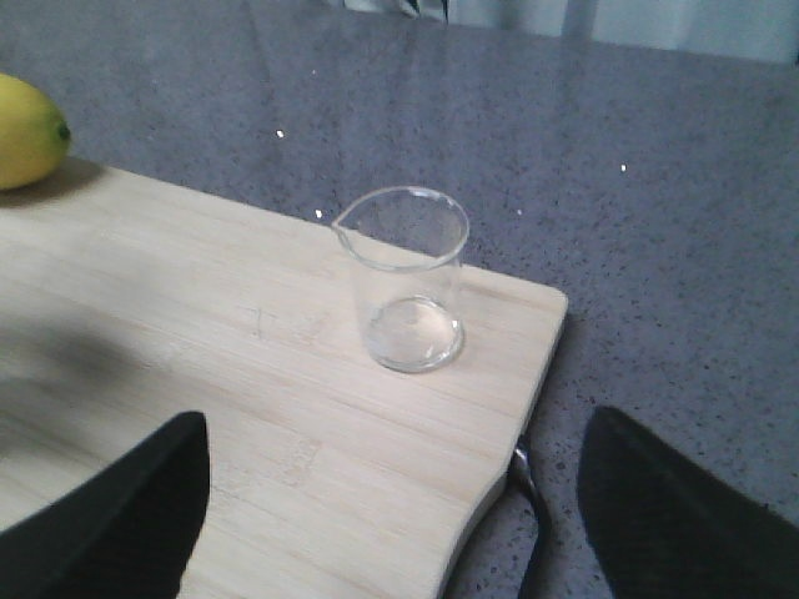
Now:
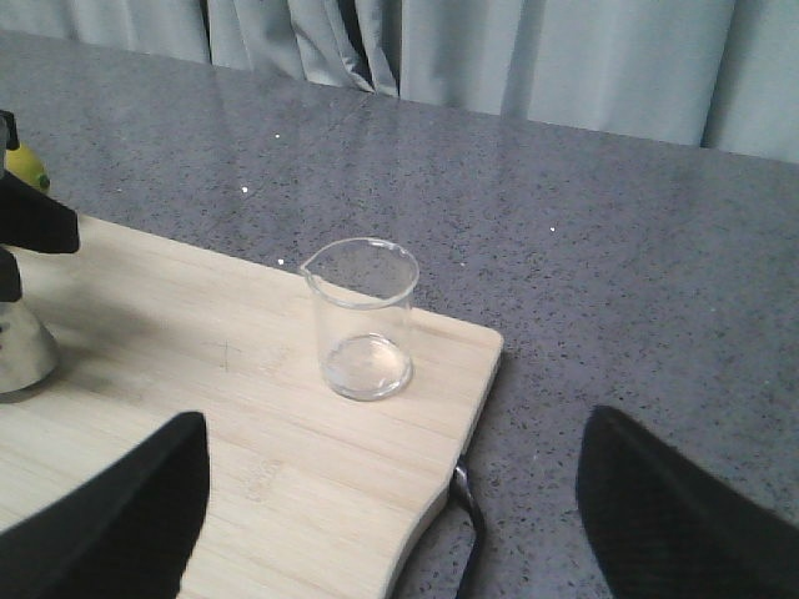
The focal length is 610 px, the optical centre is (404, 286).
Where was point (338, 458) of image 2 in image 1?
[382, 439]
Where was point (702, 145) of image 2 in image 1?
[797, 62]
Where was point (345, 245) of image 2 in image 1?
[384, 196]
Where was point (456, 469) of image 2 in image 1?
[515, 452]
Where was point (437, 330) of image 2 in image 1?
[492, 289]
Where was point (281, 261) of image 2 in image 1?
[319, 213]
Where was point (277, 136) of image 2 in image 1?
[314, 72]
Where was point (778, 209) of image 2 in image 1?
out of view
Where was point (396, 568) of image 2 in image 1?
[448, 568]
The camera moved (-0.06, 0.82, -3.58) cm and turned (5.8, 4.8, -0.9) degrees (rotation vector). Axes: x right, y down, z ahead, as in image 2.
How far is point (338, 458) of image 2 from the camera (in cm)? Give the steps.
In image 1: (382, 439)
Lens distortion: small
Without the rotation = (382, 439) rotated by (-5.8, -4.8, 0.9) degrees = (326, 507)
Disparity in y = 507 - 458 = 49 px
Pixels from centre = 507 - 286 = 221 px
Depth = (focal length · move down - pixels from centre · move ahead) / disparity = (610 · 0.82 - 221 · (-3.58)) / 49 = (500.2 - (-791.18)) / 49 = 1291.38 / 49 = 26.4 cm
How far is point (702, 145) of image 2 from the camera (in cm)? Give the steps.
In image 1: (797, 62)
Lens distortion: small
Without the rotation = (797, 62) rotated by (-5.8, -4.8, 0.9) degrees = (721, 144)
Disparity in x = 721 - 702 = 19 px
Pixels from centre = 721 - 404 = 317 px
Depth = (focal length · move right - pixels from centre · move ahead) / disparity = (610 · (-0.06) - 317 · (-3.58)) / 19 = (-36.6 - (-1134.86)) / 19 = 1098.26 / 19 = 57.8 cm
